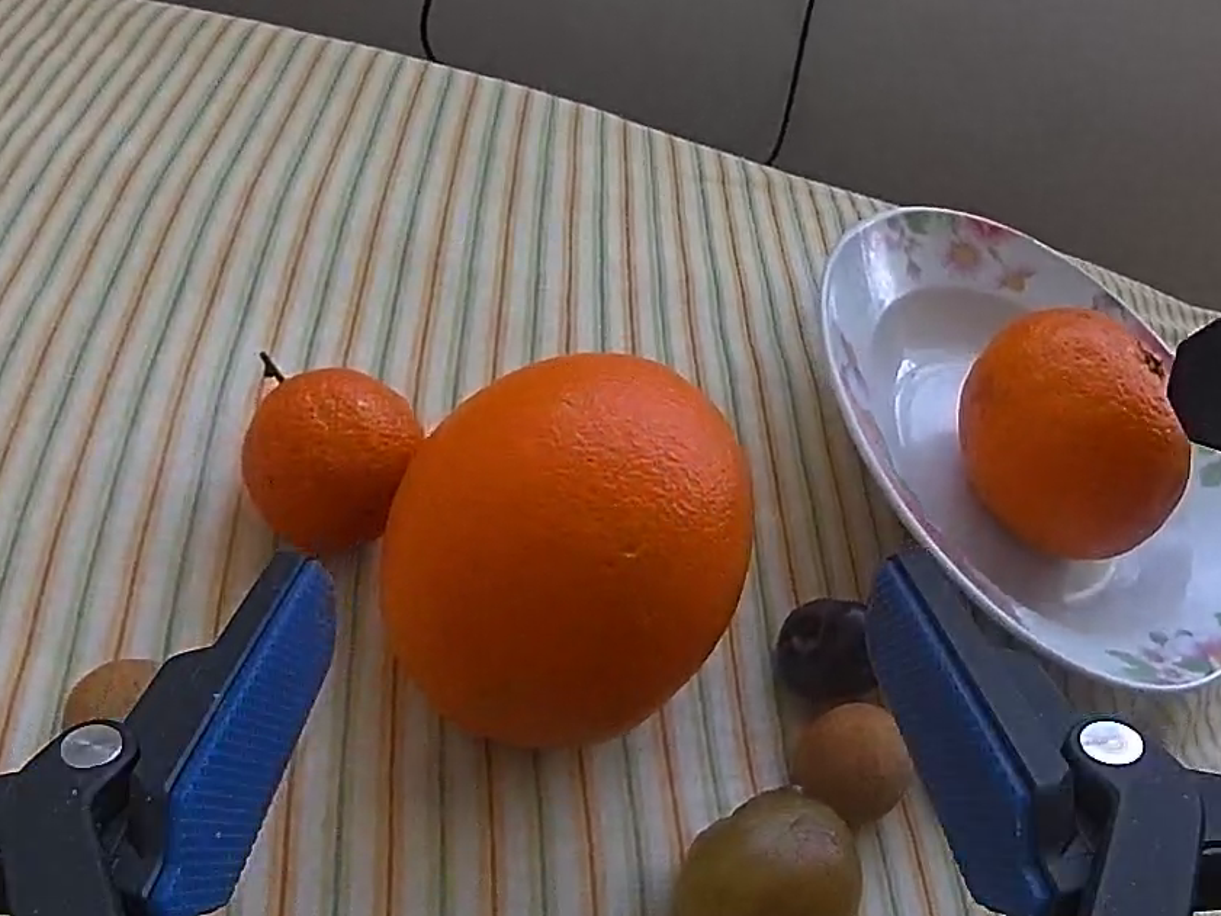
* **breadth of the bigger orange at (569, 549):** 62 millimeters
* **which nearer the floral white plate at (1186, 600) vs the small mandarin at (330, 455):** the small mandarin
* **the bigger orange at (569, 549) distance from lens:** 131 millimeters
